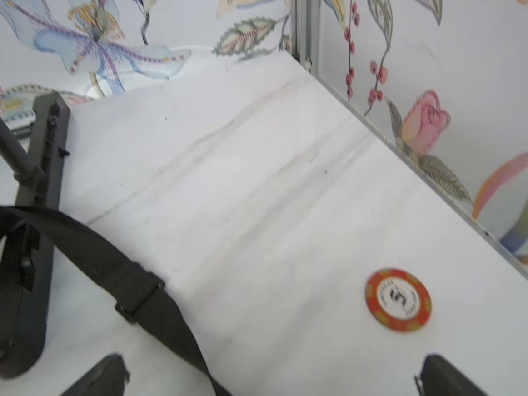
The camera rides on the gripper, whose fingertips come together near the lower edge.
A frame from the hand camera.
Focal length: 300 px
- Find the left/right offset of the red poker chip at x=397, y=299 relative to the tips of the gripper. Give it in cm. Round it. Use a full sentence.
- Lining my fingers up with the red poker chip at x=397, y=299 takes a sideways move of 8 cm right.
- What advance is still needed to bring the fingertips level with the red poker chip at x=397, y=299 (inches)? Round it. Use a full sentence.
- Measured along the approach axis, the fingertips are short of the red poker chip at x=397, y=299 by 3 in.
